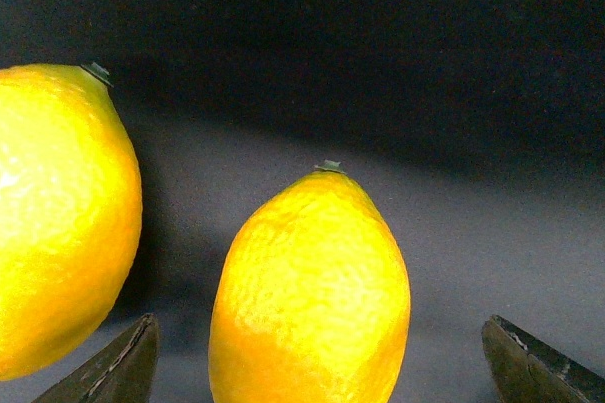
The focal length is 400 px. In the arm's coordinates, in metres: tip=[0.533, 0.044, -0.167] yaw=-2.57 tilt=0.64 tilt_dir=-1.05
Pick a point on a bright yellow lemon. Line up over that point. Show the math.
Bright yellow lemon: pixel (310, 316)
Where the gripper would land: (316, 329)
Error right in the image ≈ -0.002 m
Error up in the image ≈ 0.004 m
Image right, in the arm's axes = (cos(yaw), sin(yaw)) = (cos(-2.57), sin(-2.57)) = (-0.841, -0.541)
Image up, in the arm's axes = (-sin(yaw), cos(yaw)) = (0.541, -0.841)
Move = error right × image right + error up × image up = -0.002 × (-0.841, -0.541) + 0.004 × (0.541, -0.841) = (0.004, -0.002) m
Target = tip + move = (0.533, 0.044) + (0.004, -0.002) = (0.537, 0.042) m
Distance to move = √(0.004² + (-0.002)²) = 0.004 m
Lined up before moving (within 0.02 m)? 0.004 < 0.02, so yes
